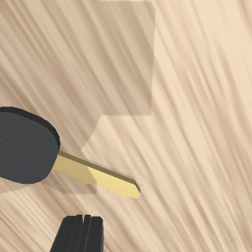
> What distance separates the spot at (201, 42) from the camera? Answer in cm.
8.7 cm from the camera.
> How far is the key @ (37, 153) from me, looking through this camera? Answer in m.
0.098 m, roughly.
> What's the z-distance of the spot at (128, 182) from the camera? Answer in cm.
Somewhere near 10.3 cm.
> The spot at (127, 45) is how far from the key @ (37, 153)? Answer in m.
About 0.038 m, straight-line.
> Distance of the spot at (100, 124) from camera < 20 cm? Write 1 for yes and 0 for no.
1
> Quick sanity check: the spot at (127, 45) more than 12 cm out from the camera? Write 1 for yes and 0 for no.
0
